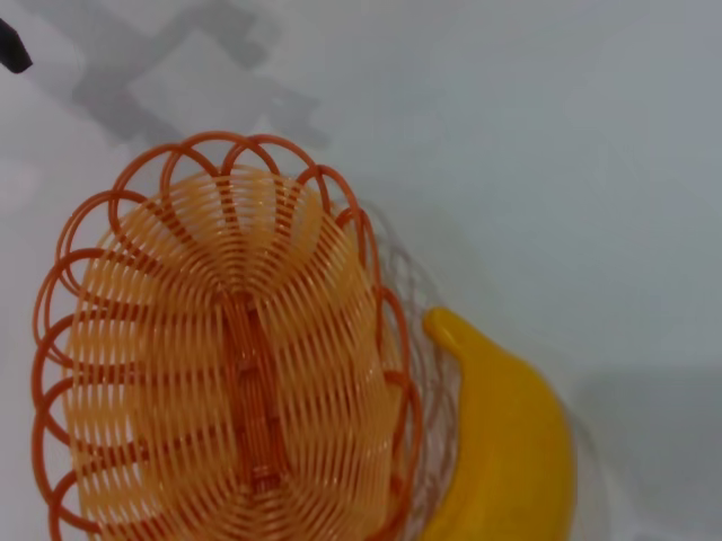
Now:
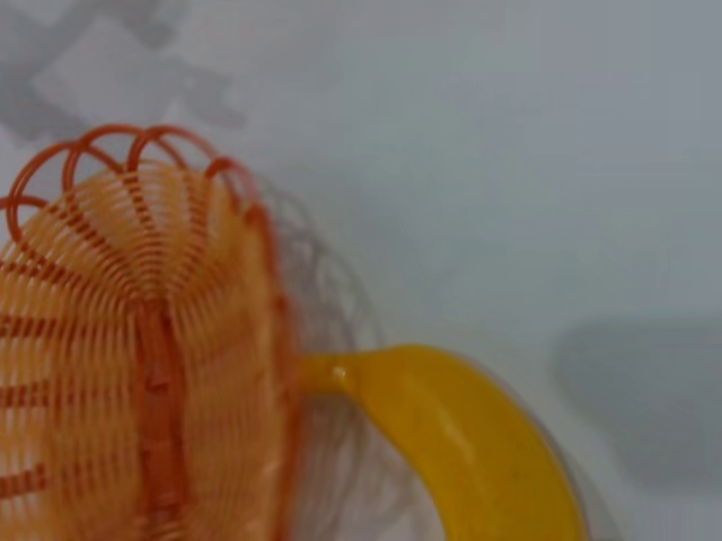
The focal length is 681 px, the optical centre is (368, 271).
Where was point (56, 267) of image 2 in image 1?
[149, 258]
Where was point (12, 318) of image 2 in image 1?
[110, 302]
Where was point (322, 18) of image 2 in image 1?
[407, 49]
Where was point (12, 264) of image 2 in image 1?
[111, 253]
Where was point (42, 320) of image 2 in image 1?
[136, 306]
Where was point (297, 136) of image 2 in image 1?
[377, 158]
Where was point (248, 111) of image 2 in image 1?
[332, 130]
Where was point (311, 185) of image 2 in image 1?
[389, 205]
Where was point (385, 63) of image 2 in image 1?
[466, 96]
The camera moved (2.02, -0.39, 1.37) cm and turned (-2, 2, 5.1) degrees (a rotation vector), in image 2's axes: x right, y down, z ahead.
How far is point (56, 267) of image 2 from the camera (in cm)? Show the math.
Match in image 1: (149, 258)
Lens distortion: small
With the camera's turn undone = (149, 258) rotated by (2, -2, -5.1) degrees = (121, 255)
Disparity in x = 121 - 56 = 65 px
Pixels from centre = 121 - 368 = -247 px
Depth = (focal length × move right - pixels from centre × move ahead) / disparity = (681 × 2.02 - (-247) × 1.37) / 65 = (1375.62 - (-338.39)) / 65 = 1714.01 / 65 = 26.4 cm
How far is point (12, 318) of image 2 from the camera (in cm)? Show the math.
Match in image 1: (110, 302)
Lens distortion: small
With the camera's turn undone = (110, 302) rotated by (2, -2, -5.1) degrees = (86, 303)
Disparity in x = 86 - 12 = 74 px
Pixels from centre = 86 - 368 = -282 px
Depth = (focal length × move right - pixels from centre × move ahead) / disparity = (681 × 2.02 - (-282) × 1.37) / 74 = (1375.62 - (-386.34)) / 74 = 1761.96 / 74 = 23.8 cm
